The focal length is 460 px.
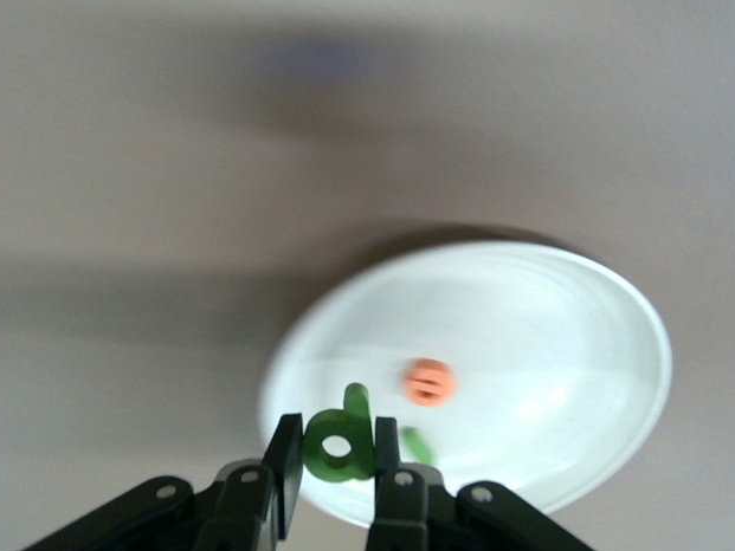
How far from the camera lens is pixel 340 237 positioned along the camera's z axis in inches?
7.97

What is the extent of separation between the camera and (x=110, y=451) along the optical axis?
10.41 inches

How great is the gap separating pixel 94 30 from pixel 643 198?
0.227m

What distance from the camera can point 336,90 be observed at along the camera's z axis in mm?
173

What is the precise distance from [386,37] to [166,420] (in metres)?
0.223

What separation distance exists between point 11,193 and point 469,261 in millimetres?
194

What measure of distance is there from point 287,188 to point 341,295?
0.050 metres

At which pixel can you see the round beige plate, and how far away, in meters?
(581, 382), 0.243 meters

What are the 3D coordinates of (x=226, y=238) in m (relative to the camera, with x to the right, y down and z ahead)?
(-0.062, -0.016, 0.201)

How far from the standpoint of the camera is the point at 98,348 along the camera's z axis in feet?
0.747

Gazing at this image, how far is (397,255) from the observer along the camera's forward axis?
8.20 inches

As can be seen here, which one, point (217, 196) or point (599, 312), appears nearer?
point (217, 196)

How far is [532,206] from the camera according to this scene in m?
0.199

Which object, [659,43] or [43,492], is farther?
[43,492]

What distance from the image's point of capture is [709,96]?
17.9 cm

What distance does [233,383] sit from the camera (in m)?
0.242

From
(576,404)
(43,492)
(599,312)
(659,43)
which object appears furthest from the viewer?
(43,492)

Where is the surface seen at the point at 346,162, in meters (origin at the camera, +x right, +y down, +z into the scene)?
(-0.009, -0.046, 0.187)
